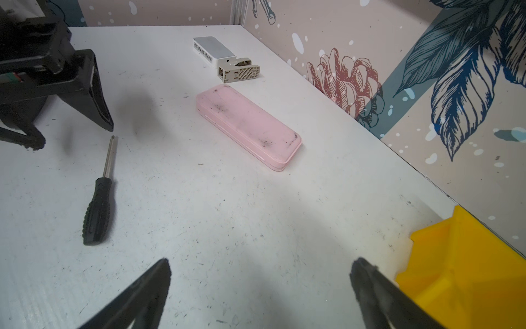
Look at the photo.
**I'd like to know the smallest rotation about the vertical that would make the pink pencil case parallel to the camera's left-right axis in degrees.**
Approx. 34 degrees

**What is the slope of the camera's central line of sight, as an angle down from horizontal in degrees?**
Approx. 50 degrees

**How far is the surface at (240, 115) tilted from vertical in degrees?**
Approx. 89 degrees

